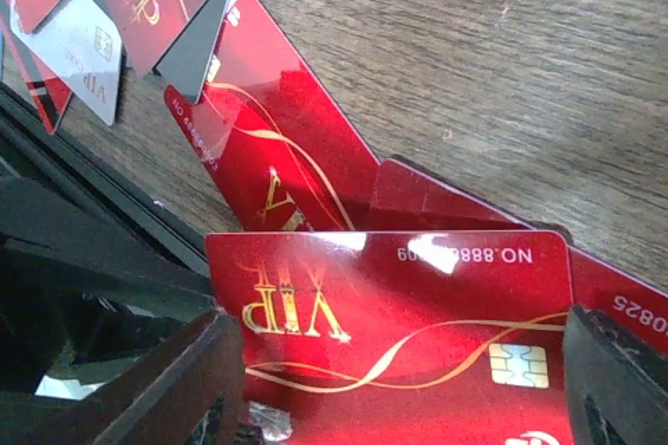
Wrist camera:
**Question:** Would a left-to-right scan of this photo reach the red credit card at pixel (405, 348) before the dark grey card at pixel (183, 65)?
**Answer:** No.

**Question:** To find the dark grey card at pixel (183, 65) in a copy of this photo flipped top-to-bottom, should you look on the right or left?
**Answer:** Left.

